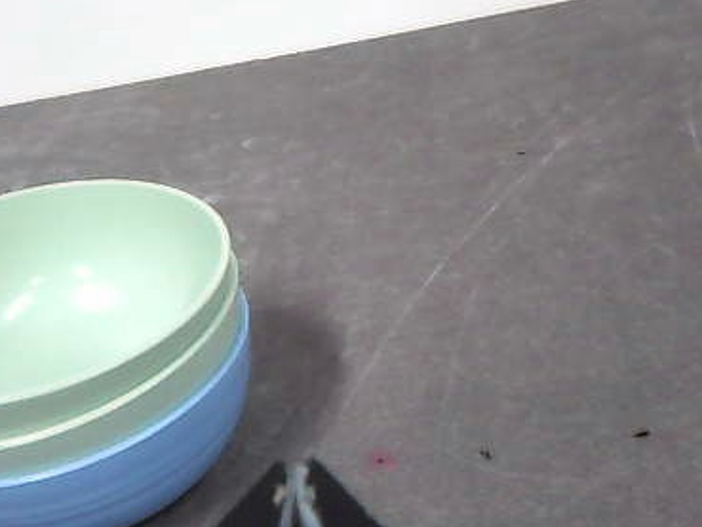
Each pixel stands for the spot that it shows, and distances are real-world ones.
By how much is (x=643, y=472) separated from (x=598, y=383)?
0.048 m

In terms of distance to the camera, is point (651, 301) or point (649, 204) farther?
point (649, 204)

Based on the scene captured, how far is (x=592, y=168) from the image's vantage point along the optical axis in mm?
474

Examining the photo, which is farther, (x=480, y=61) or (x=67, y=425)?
(x=480, y=61)

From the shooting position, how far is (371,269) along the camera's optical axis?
0.421 meters

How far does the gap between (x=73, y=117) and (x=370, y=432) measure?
1.630ft

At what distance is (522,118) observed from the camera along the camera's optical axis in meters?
0.550

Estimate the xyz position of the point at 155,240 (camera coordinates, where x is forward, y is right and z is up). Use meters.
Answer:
(0.345, -0.080, 0.009)

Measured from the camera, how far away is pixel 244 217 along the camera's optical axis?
19.42 inches

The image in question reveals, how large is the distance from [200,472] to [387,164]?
0.926 feet

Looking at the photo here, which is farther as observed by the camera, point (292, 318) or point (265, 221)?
point (265, 221)

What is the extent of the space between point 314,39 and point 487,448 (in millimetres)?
532

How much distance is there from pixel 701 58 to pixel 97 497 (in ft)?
1.617

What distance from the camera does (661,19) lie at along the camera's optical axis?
66.5 centimetres

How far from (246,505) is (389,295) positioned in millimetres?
290

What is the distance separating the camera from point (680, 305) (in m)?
0.357

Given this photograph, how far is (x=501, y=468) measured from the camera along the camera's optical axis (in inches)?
11.53

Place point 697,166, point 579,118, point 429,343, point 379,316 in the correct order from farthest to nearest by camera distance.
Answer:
point 579,118 → point 697,166 → point 379,316 → point 429,343

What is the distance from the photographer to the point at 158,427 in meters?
0.256

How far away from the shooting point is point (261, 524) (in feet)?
0.340

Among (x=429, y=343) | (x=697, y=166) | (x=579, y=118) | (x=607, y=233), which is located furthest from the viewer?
(x=579, y=118)

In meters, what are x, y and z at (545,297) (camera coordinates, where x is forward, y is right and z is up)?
(0.376, 0.084, -0.015)

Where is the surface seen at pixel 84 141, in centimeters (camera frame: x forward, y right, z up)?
(65.0, -20.3, 9.3)
